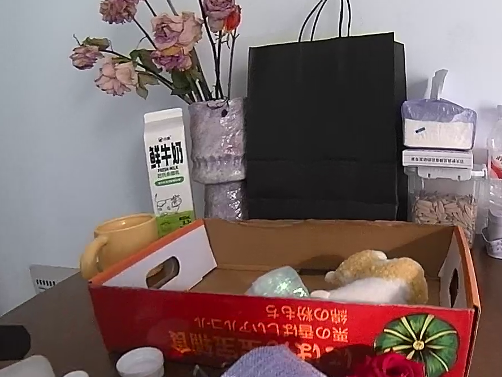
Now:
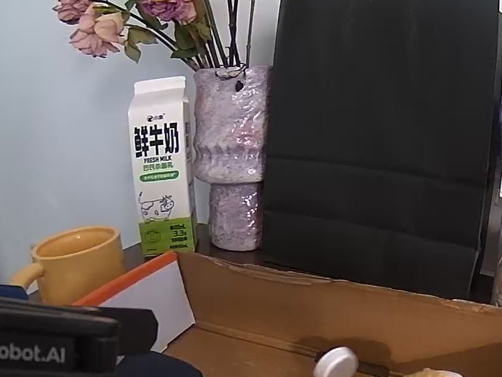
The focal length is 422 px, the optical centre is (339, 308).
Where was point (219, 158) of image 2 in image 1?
[213, 165]
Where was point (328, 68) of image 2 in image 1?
[286, 96]
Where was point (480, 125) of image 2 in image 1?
[388, 123]
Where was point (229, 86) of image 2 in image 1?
[217, 113]
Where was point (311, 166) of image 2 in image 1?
[279, 164]
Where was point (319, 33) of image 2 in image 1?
[278, 72]
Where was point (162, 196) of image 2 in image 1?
[172, 195]
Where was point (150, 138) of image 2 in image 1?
[161, 154]
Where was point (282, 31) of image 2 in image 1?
[252, 72]
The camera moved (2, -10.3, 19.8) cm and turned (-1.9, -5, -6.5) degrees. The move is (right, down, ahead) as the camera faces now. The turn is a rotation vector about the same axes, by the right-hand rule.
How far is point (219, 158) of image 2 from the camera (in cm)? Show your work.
Match in image 1: (213, 165)
Lens distortion: too large to triangulate
Depth by eye ≈ 47.5 cm
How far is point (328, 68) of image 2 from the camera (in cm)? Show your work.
Match in image 1: (286, 96)
Lens distortion: too large to triangulate
Depth by eye ≈ 39.8 cm
